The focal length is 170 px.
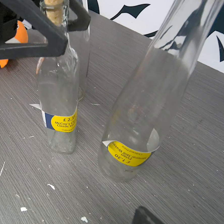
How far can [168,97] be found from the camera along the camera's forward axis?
178 mm

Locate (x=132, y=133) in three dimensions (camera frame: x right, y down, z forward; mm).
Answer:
(20, 24, 218)

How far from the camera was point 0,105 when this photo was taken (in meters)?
0.373

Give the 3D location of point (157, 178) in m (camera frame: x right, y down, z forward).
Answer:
(0.075, 0.112, 0.346)

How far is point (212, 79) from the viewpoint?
0.543 metres

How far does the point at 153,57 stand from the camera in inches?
6.82

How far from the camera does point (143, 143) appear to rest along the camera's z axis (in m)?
0.218

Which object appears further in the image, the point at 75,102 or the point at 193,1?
the point at 75,102

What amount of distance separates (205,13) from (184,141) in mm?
301

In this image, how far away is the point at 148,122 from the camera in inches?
7.91

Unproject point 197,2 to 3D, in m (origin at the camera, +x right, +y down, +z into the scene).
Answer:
(0.053, -0.068, 0.140)

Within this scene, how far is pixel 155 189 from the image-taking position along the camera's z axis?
333mm

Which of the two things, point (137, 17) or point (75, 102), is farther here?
point (137, 17)

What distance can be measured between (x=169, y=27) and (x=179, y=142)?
287mm

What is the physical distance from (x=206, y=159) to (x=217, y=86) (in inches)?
8.36

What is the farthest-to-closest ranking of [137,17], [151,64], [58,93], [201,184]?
[137,17]
[201,184]
[58,93]
[151,64]

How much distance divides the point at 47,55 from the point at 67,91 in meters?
0.088

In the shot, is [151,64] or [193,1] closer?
[193,1]

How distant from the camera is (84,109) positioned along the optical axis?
1.347 feet

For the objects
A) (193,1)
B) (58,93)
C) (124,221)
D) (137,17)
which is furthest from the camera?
(137,17)

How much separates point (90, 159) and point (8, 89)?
0.285 m

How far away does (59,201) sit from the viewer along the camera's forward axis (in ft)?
0.918

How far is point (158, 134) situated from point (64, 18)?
14.9 cm
